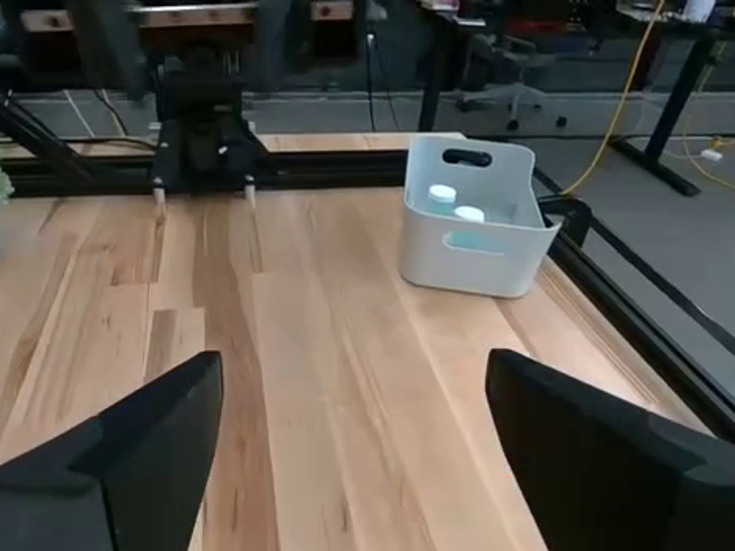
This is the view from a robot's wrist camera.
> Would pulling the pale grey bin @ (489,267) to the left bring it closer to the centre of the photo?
yes
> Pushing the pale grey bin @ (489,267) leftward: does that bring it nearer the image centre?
yes
